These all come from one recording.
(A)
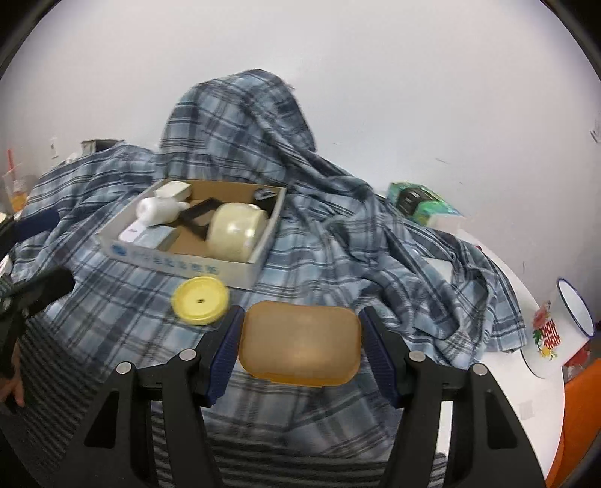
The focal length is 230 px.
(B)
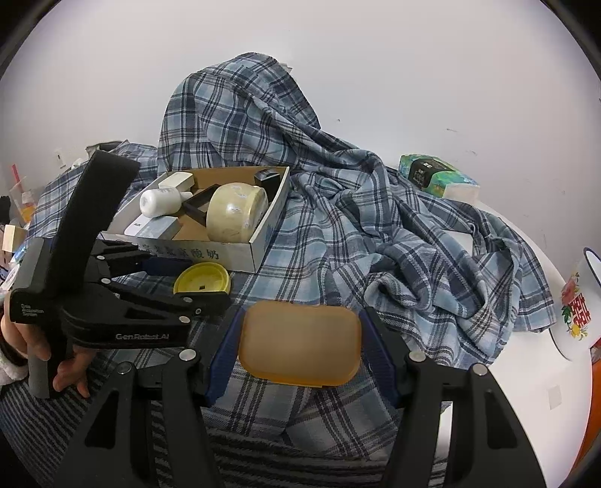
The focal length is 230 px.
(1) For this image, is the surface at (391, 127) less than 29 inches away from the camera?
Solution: yes
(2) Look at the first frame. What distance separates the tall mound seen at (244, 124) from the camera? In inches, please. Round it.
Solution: 12 inches
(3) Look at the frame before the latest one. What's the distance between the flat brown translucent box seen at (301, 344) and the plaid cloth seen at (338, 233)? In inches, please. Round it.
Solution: 9 inches
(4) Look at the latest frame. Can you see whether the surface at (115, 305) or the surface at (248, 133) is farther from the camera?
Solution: the surface at (248, 133)
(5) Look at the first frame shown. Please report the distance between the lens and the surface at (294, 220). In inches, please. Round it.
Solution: 13 inches
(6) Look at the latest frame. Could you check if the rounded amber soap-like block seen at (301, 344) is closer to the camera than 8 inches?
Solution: yes
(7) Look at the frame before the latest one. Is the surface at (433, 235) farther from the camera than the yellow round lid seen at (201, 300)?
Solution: yes
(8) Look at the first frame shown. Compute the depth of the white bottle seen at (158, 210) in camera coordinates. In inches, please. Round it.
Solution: 10 inches
